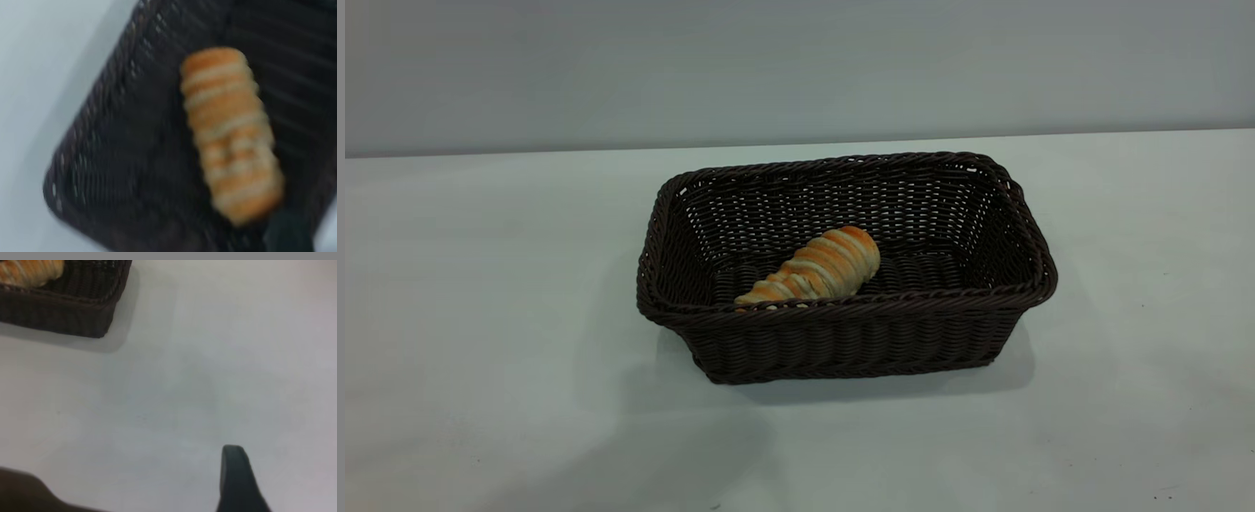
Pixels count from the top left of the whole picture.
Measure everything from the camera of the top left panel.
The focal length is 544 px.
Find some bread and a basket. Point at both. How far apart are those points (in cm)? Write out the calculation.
Bread: pixel (231, 136), depth: about 45.1 cm
Basket: pixel (132, 155), depth: about 49.0 cm
Offset in the image plane: about 8.9 cm
Depth offset = 49.0 - 45.1 = 3.9 cm
Total distance = sqrt(offset in the image plane^2 + depth offset^2) = sqrt(8.9^2 + 3.9^2) = 9.7 cm
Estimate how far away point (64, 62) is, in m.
0.54
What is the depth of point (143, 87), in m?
0.48
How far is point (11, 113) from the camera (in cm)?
53.6
